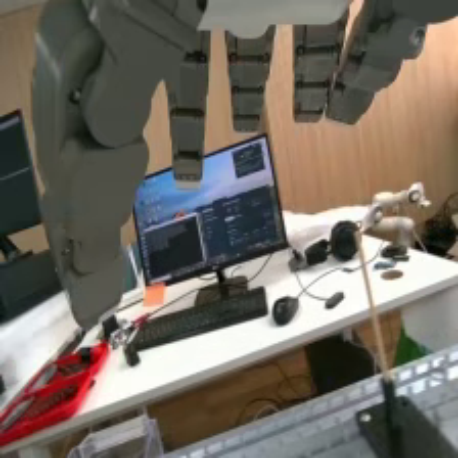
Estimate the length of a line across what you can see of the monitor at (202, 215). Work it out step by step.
Actual span ≈ 53.7 cm
Edge pixels: (137, 238), (277, 191)
Span in the image = √((277 - 137)² + (238 - 191)²) = 148 px
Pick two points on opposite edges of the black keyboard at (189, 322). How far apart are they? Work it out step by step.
Actual span ≈ 42.2 cm
Edge pixels: (134, 339), (264, 301)
Span in the image = √((264 - 134)² + (339 - 301)²) = 135 px
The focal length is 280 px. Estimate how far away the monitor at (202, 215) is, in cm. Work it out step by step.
Distance from the camera = focal length × actual span / span in the image = 280 × 53.7 / 148 = 101.6 cm
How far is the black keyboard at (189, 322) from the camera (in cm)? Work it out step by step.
Distance from the camera = focal length × actual span / span in the image = 280 × 42.2 / 135 = 87.5 cm
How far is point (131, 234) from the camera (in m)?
2.68
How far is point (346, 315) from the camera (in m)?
0.69
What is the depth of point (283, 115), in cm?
253.3
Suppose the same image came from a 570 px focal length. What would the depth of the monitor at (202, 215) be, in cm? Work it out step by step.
Distance from the camera = focal length × actual span / span in the image = 570 × 53.7 / 148 = 206.8 cm
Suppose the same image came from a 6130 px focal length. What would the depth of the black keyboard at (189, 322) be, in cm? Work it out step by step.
Distance from the camera = focal length × actual span / span in the image = 6130 × 42.2 / 135 = 1916.2 cm
